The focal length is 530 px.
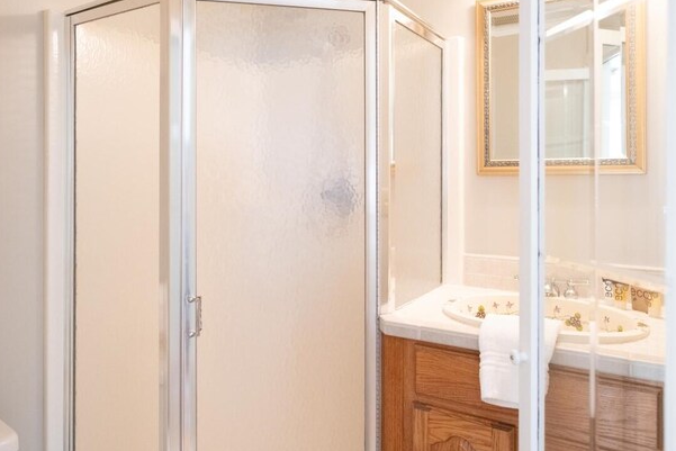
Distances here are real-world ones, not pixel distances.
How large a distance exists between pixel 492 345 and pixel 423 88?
99 centimetres

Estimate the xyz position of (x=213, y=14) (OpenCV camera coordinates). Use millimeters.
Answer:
(-368, -623, 1562)

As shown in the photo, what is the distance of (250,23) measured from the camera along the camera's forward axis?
1594 millimetres

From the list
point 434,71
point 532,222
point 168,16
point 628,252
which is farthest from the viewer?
point 434,71

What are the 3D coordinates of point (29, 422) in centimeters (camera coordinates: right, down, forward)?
(-100, 64, 171)

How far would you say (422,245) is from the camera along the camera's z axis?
196cm

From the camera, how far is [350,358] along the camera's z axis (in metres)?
1.69

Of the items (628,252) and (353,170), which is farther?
(353,170)

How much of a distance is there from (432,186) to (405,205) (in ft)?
0.89

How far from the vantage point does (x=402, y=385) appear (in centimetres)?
165

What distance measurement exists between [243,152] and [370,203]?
16.6 inches

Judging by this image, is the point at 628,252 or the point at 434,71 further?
the point at 434,71

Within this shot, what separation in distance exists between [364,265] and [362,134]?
1.35 feet

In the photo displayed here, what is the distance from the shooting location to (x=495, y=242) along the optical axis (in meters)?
2.06

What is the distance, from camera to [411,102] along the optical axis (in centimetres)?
186

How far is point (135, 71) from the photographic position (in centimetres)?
162

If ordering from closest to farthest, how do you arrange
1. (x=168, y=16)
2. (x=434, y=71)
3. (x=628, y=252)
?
(x=628, y=252)
(x=168, y=16)
(x=434, y=71)

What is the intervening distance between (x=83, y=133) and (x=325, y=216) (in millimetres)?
847

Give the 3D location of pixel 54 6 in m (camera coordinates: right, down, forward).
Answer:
(-0.93, -0.72, 1.73)

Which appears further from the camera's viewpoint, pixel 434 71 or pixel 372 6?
pixel 434 71

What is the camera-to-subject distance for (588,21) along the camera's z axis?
0.93m

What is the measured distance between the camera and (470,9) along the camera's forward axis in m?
2.08

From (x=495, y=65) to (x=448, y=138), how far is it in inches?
12.6
